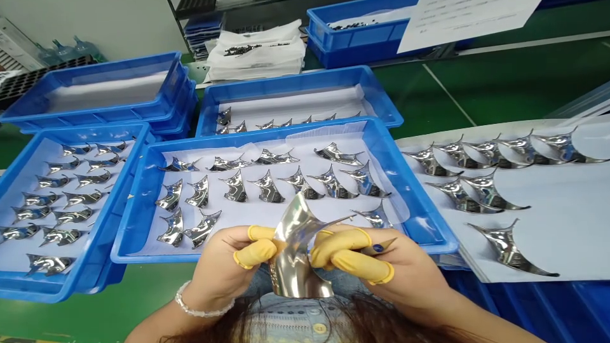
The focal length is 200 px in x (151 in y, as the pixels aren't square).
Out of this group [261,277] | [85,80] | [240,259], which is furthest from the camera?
[85,80]

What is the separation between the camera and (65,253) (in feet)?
0.954

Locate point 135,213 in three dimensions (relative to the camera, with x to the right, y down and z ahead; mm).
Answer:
(-348, 113, 325)

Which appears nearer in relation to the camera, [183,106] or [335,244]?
[335,244]

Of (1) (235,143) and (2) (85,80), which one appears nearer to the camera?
(1) (235,143)

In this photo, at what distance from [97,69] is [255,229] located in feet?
3.339

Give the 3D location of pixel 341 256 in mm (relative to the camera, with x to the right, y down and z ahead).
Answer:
(25, 78, 143)

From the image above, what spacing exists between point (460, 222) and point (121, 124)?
2.944 feet

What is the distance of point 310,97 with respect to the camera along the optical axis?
31.55 inches

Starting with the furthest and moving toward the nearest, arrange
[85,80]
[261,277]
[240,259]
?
1. [85,80]
2. [261,277]
3. [240,259]

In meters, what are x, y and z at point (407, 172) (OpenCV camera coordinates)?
(0.172, 0.007, 0.432)

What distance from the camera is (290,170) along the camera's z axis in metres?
0.475

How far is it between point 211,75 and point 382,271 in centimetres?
98.5

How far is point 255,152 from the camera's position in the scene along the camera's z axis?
511 millimetres

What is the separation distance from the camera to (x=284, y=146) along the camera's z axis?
0.522m

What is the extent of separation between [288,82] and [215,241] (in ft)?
2.581

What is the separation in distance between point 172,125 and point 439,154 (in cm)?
70.7

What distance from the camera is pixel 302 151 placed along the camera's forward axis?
0.516m

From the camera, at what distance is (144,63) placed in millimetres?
640

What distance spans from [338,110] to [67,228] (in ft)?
2.899

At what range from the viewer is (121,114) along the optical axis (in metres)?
0.475

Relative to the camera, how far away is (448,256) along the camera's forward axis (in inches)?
18.08

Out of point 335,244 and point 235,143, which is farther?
point 235,143
